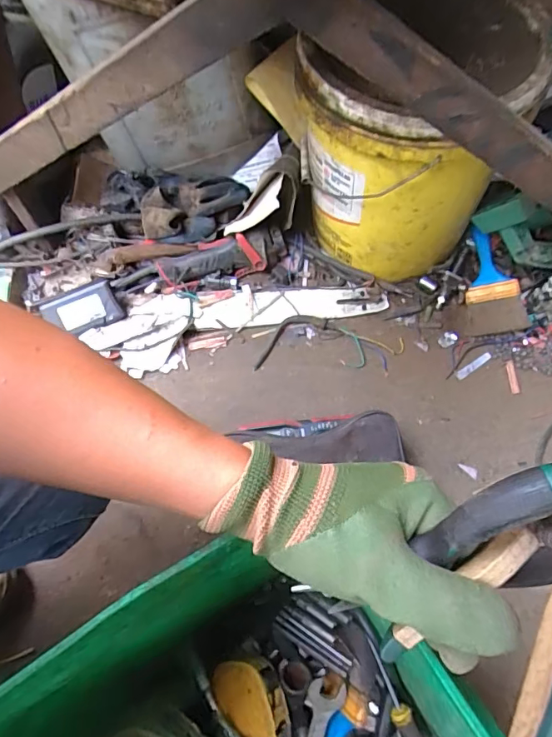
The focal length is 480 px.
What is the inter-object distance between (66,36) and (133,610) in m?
0.64

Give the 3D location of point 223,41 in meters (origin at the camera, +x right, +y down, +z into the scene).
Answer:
(-0.046, -0.289, 0.416)

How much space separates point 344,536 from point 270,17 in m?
0.39

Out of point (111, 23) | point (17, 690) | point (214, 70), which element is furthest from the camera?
point (214, 70)

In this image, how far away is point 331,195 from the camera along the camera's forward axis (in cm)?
64.7

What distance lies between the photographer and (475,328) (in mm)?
717

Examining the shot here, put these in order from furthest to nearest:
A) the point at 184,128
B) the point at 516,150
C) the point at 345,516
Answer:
the point at 184,128 > the point at 516,150 > the point at 345,516

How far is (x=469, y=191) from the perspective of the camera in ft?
1.93

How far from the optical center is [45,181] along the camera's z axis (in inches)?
30.42

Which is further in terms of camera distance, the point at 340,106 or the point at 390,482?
the point at 340,106

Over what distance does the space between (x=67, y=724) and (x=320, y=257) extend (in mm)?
637

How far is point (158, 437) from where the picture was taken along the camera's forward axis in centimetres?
24.0

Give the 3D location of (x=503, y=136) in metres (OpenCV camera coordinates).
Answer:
(0.213, -0.217, 0.437)

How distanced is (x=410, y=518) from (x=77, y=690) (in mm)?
346

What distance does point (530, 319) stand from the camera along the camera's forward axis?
0.70m

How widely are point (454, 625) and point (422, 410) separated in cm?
49.4

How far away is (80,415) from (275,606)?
0.41m

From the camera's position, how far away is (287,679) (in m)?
0.48

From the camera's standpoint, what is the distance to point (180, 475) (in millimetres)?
239

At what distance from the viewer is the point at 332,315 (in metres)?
0.74

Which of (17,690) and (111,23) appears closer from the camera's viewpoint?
(17,690)

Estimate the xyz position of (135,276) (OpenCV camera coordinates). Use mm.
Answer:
(-222, -145, 764)
